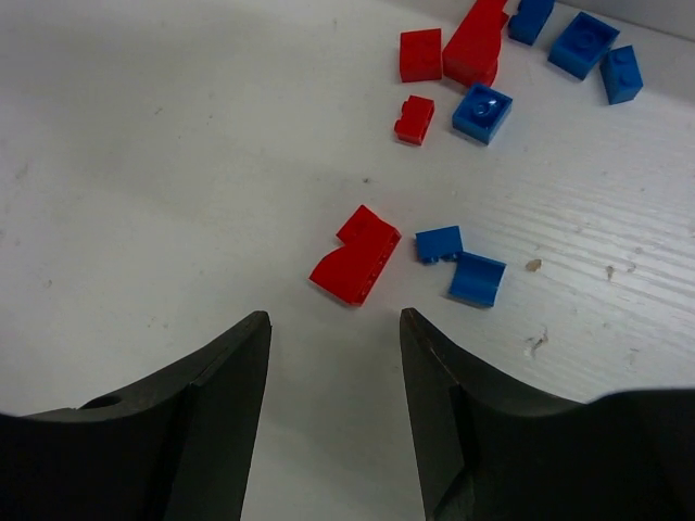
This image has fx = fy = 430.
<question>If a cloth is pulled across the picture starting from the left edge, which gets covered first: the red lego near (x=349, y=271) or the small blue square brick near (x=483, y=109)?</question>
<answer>The red lego</answer>
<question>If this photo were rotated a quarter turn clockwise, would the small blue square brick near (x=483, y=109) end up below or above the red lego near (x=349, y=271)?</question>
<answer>Below</answer>
